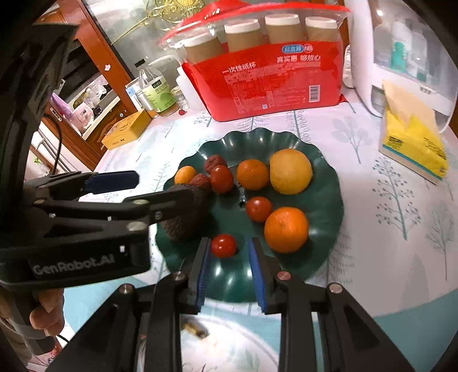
- If the robot picked up the yellow box at (126, 131), would it need to carry it left or right to reach the red tomato at (221, 178)?
= right
- To place the cherry tomato at (223, 243) at the yellow box at (126, 131), would a person move it down or up in the picture?
= up
- Locate the yellow box at (126, 131) first; is the cherry tomato at (223, 243) on its left or right side in the image?
= right
- Does the red tomato at (221, 178) measure under 2 inches across? Write 1 for yes and 0 for no.
= 1
- Which 3D move takes the dark green plate at (229, 279) to the yellow box at (126, 131), stated as camera left/right, up/down and forward/back distances? [inches] Use signs: + is right and down and forward.
= [-12.0, -11.1, +9.9]
- From the dark green plate at (229, 279), is the red tomato at (221, 178) down or up in the frame?
= up
